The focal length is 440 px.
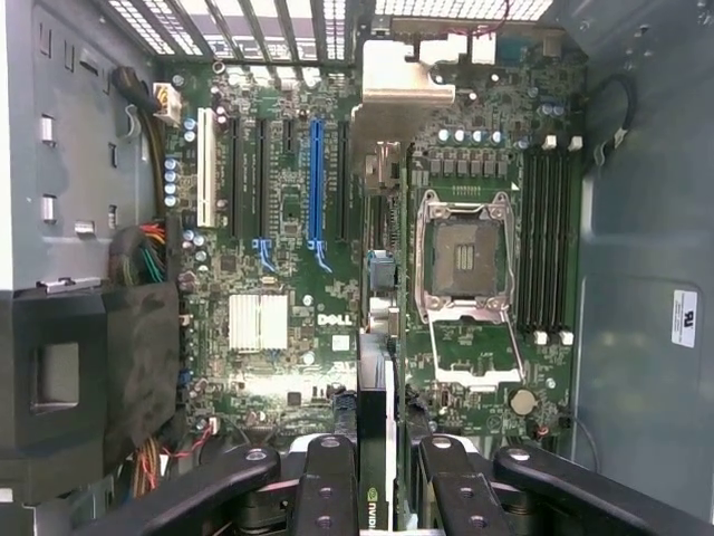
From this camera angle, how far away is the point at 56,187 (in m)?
0.221

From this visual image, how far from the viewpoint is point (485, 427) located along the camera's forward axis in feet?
1.155

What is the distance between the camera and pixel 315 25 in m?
0.271

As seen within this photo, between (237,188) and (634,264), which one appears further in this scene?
(237,188)

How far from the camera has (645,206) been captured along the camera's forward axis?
272mm

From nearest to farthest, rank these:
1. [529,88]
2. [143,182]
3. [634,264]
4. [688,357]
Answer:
[688,357] < [634,264] < [143,182] < [529,88]

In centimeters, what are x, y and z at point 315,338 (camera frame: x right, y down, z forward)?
(-3.2, 5.1, 34.2)

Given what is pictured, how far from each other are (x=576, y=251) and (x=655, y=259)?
85 millimetres

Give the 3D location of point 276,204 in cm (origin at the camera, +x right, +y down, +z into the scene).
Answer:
(-6.1, -5.2, 33.6)

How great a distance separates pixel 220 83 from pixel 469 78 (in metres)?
0.189

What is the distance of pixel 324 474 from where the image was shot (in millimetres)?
90

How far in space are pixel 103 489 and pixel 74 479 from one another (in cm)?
7.2

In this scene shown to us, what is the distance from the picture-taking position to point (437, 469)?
93 millimetres

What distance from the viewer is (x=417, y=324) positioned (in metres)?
0.343

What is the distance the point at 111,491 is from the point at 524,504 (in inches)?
11.43

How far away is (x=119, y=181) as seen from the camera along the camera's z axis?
0.283 meters

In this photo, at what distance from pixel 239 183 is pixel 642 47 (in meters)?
0.281

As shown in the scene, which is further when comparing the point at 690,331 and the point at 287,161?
the point at 287,161

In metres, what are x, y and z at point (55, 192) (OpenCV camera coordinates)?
(-0.152, -0.041, 0.220)

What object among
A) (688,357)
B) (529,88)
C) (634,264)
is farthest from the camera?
(529,88)

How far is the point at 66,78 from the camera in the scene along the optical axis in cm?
22.7

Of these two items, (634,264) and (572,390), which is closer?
(634,264)

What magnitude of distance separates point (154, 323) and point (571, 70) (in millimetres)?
355
